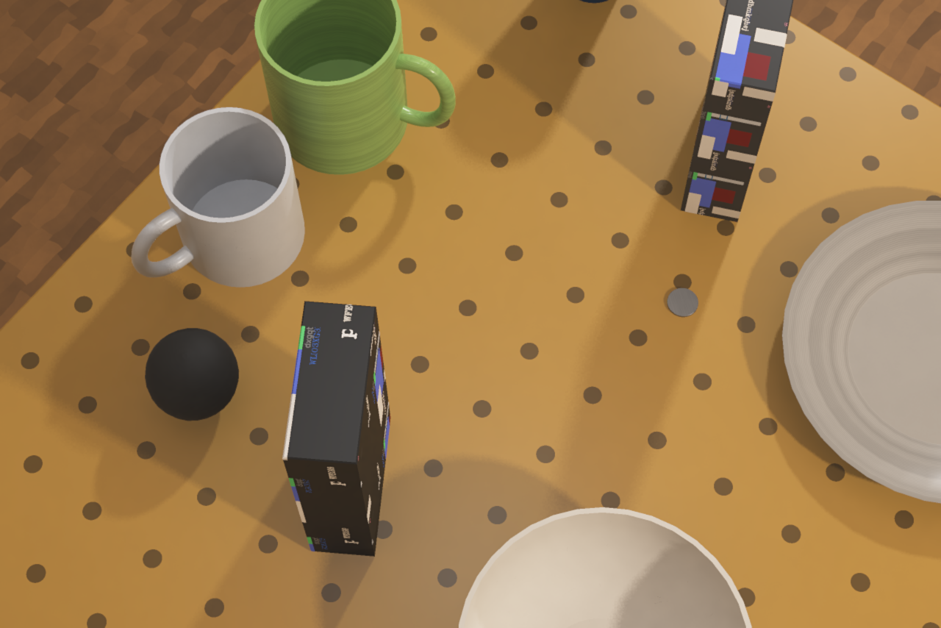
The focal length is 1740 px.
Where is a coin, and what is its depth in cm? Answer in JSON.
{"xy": [682, 302], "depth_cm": 111.0}
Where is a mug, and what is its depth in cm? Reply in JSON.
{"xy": [227, 184], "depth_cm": 114.5}
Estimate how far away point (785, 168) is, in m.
1.15
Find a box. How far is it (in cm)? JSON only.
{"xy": [338, 428], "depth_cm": 90.0}
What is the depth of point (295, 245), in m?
1.11
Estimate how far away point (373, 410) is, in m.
0.96
